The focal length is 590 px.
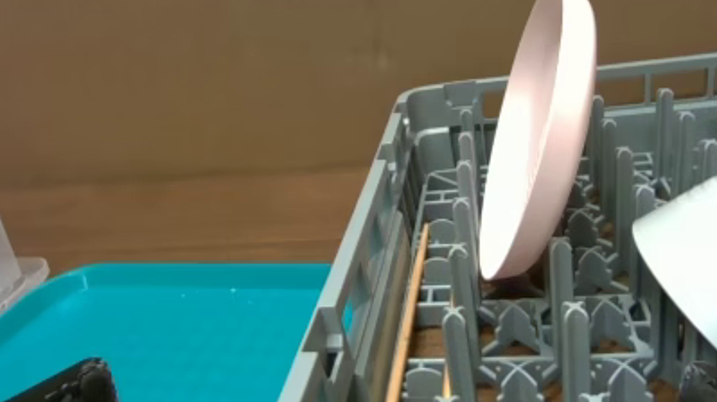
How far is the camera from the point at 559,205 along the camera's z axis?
268mm

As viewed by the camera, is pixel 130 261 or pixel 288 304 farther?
pixel 130 261

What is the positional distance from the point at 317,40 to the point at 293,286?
272mm

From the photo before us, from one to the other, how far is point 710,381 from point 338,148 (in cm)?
58.2

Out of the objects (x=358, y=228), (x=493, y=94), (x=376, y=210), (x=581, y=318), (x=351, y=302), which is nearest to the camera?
(x=581, y=318)

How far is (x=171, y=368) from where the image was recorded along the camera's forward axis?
0.402 meters

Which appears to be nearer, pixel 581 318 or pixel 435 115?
pixel 581 318

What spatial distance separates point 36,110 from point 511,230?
639 mm

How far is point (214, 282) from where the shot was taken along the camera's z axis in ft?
1.578

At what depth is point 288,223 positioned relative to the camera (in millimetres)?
565

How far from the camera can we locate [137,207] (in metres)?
0.673

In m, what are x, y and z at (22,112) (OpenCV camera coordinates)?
(-0.423, -0.113, 0.754)

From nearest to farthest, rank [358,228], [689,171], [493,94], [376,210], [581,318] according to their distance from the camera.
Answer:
[581,318], [358,228], [376,210], [689,171], [493,94]

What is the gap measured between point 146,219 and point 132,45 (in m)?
0.197

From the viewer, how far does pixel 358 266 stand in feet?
1.004

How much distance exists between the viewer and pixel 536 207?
0.875 feet

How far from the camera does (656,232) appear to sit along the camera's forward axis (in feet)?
0.833

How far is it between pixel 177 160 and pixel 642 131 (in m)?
0.522

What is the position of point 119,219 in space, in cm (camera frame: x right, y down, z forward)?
(-25.9, 2.0, 65.1)

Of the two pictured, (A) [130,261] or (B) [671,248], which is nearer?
(B) [671,248]

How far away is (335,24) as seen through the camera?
1.924 ft

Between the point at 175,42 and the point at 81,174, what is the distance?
25.1 cm

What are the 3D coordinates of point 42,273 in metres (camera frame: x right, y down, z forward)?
(-0.289, 0.066, 0.552)
